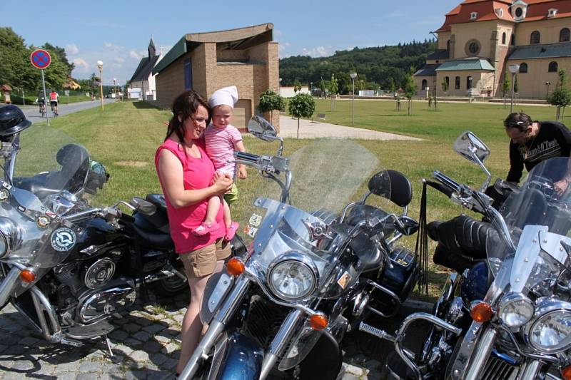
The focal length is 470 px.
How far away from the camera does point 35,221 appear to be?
2992 mm

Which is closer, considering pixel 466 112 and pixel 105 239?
pixel 105 239

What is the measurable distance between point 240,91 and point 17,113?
1749 centimetres

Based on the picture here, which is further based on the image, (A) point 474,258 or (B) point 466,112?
(B) point 466,112

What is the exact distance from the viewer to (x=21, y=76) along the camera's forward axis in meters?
59.9

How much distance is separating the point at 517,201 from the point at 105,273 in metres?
2.81

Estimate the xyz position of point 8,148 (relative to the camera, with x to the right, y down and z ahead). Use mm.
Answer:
(-1896, -283, 3182)

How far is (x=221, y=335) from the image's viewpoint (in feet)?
7.57

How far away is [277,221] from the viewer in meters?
2.32

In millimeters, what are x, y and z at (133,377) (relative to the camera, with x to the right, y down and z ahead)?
(-1049, 1292, 3201)

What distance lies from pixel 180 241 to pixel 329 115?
34067 millimetres

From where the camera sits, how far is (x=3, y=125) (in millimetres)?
3139

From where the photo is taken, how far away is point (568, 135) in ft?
13.7

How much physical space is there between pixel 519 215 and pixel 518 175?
8.24 feet

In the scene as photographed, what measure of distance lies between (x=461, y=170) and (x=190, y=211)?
30.7 ft

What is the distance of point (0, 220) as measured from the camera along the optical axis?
9.53 feet

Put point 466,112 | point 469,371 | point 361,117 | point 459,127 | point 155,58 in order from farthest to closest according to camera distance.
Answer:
point 155,58 > point 466,112 > point 361,117 > point 459,127 > point 469,371

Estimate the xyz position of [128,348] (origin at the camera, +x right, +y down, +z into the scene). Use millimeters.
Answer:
(-1206, 1214, 3564)

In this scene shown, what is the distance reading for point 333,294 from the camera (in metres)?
2.43

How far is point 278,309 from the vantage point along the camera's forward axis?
8.35 ft

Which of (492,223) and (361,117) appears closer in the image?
(492,223)

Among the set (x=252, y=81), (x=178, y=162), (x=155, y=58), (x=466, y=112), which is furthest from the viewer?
(x=155, y=58)

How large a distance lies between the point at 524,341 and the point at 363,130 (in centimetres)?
2056
